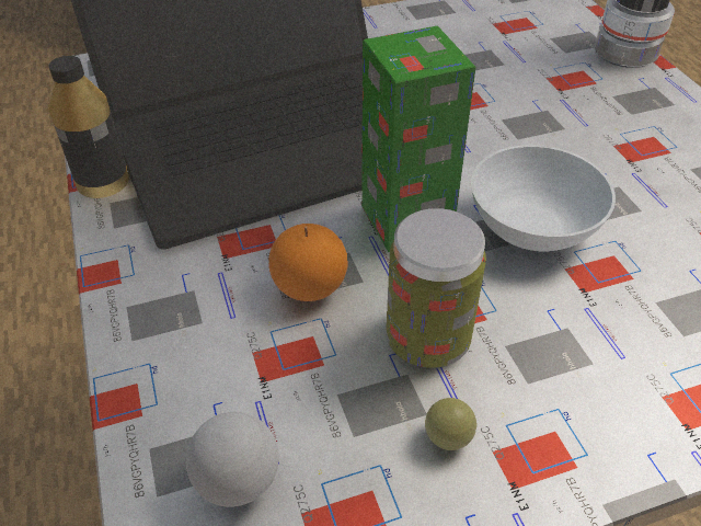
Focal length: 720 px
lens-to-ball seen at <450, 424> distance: 53.8 centimetres
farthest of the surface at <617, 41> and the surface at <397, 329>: The surface at <617, 41>
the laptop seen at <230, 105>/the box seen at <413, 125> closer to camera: The box
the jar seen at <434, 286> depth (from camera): 54.2 centimetres
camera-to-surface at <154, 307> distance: 66.9 centimetres
